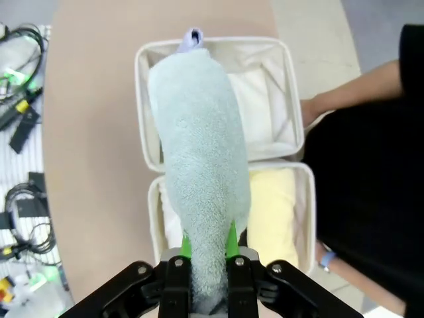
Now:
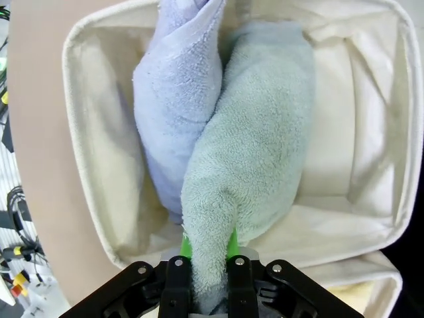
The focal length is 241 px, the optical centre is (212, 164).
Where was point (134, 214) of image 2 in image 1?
[157, 145]
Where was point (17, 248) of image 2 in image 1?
[8, 247]
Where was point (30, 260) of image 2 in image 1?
[20, 258]
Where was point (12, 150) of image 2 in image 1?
[19, 151]
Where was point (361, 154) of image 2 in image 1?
[276, 124]
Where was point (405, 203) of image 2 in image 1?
[299, 131]
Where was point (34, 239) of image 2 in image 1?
[26, 237]
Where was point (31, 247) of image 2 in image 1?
[23, 244]
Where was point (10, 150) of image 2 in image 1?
[17, 150]
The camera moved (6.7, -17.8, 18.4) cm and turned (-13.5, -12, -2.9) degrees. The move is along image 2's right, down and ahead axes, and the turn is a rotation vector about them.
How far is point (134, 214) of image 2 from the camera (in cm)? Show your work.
Match in image 1: (157, 145)
Lens distortion: small
Corrected for the turn = (157, 145) rotated by (13.5, 12, 2.9) degrees = (210, 85)
Parallax in y = 85 - 214 = -129 px
Pixels from centre = 85 - 164 = -79 px
Depth = (focal length * move down - pixels from centre * move ahead) / parallax = (241 * (-17.8) - (-79) * 18.4) / (-129) = (-4289.8 - (-1453.6)) / (-129) = -2836.2 / (-129) = 22.0 cm
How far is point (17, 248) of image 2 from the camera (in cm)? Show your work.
Match in image 1: (8, 247)
Lens distortion: too large to triangulate
Estimated depth ~ 56.9 cm
